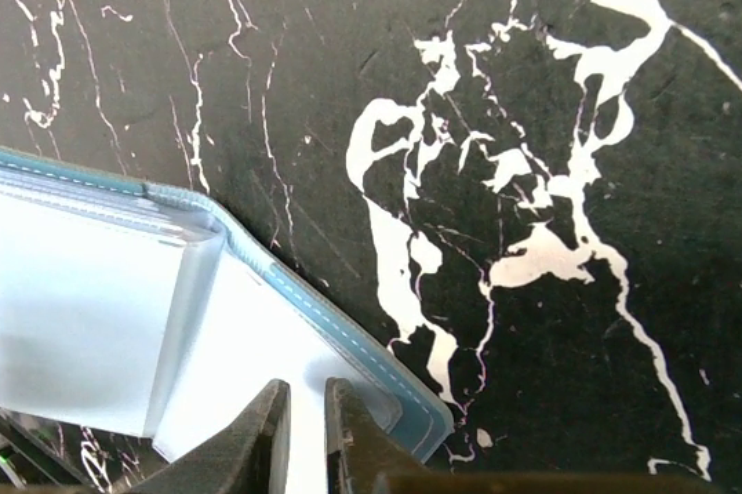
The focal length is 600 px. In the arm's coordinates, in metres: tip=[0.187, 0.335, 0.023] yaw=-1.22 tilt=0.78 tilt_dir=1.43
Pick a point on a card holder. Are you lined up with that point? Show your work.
Card holder: at (126, 315)
Spot straight below the gripper: (320, 380)
Gap right in the image: about -0.058 m
Gap up in the image: about 0.005 m
Image right, in the arm's axes = (cos(yaw), sin(yaw)) = (cos(-1.22), sin(-1.22)) = (0.344, -0.939)
Image up, in the arm's axes = (-sin(yaw), cos(yaw)) = (0.939, 0.344)
Move = gap right * image right + gap up * image up = -0.058 * (0.344, -0.939) + 0.005 * (0.939, 0.344) = (-0.015, 0.056) m
Target = tip + move = (0.187, 0.335) + (-0.015, 0.056) = (0.172, 0.391) m
Distance to move = sqrt((-0.015)^2 + 0.056^2) = 0.058 m
Lined up (within 0.02 m)? 0.058 >= 0.02, so no
